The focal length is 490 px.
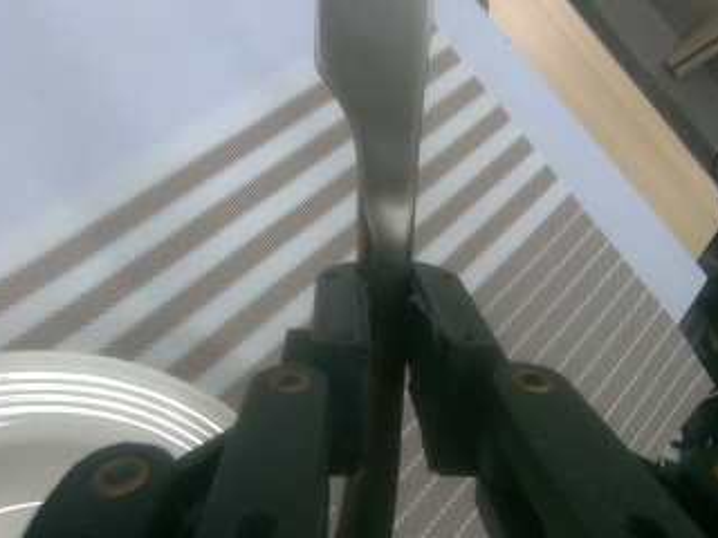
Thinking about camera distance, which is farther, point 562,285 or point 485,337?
point 562,285

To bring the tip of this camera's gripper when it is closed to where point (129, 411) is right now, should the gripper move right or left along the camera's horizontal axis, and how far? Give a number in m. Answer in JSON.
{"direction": "left", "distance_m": 0.086}

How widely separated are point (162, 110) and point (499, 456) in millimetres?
218

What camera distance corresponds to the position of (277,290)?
225 millimetres

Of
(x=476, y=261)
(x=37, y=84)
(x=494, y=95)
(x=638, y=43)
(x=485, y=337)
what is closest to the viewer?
(x=485, y=337)

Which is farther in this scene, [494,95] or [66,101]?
[494,95]

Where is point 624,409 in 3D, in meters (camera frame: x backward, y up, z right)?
(-0.279, -0.079, 0.149)

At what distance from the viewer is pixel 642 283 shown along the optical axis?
30.5 centimetres

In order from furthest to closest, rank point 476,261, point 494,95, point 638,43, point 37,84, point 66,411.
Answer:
point 638,43 > point 494,95 > point 476,261 > point 37,84 > point 66,411

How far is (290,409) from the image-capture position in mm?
63

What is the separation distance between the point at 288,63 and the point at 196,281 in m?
0.125

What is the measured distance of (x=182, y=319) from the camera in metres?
0.208

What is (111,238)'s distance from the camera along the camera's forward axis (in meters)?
0.205

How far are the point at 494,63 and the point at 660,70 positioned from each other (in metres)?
1.377

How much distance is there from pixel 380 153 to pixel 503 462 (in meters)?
0.049

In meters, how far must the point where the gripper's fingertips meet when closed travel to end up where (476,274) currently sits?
0.163

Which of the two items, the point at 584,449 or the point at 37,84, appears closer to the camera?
the point at 584,449

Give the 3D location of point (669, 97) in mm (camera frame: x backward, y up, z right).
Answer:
(-1364, 472, 853)

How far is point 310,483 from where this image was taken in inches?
1.98

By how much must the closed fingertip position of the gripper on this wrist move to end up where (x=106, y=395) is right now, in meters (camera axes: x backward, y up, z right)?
(-0.053, -0.038, -0.092)

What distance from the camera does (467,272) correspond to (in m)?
0.263

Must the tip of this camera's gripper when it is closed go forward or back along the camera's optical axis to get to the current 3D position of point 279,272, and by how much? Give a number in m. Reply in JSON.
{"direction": "forward", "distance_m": 0.115}

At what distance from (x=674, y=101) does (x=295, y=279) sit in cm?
152.2

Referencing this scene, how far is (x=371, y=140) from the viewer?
78 mm

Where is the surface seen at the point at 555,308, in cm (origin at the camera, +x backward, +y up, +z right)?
(-27.8, -2.2, 11.0)

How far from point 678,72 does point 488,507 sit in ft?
5.504

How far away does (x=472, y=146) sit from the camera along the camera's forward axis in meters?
0.282
